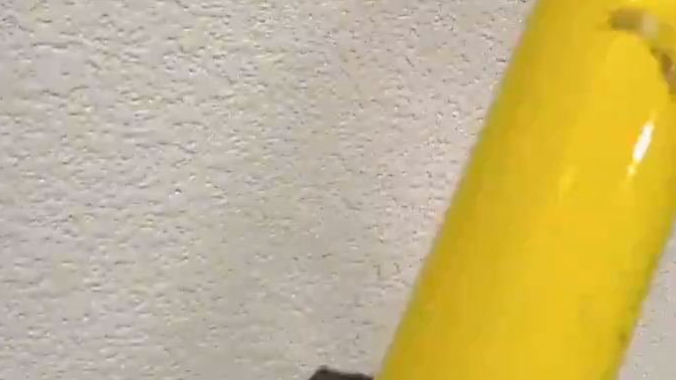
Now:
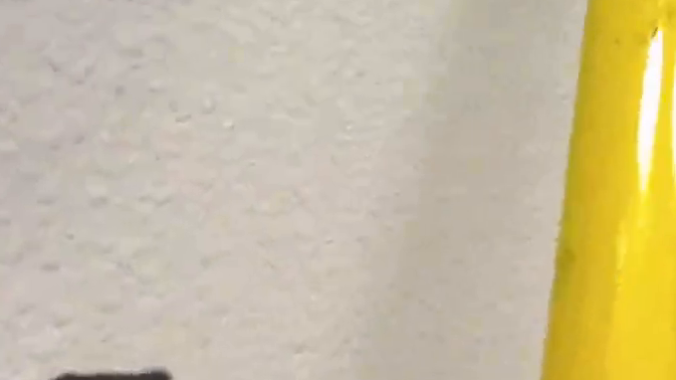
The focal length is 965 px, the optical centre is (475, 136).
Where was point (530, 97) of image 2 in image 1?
out of view
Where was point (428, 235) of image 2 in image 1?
out of view
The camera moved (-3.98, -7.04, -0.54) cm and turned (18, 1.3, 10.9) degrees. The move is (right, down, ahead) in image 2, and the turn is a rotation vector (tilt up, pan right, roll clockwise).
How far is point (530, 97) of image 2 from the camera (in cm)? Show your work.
Same point in image 1: out of view, so can't triangulate
Depth by eye: about 36.7 cm
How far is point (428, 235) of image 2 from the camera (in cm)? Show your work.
Same point in image 1: out of view, so can't triangulate
Depth by eye: about 33.6 cm
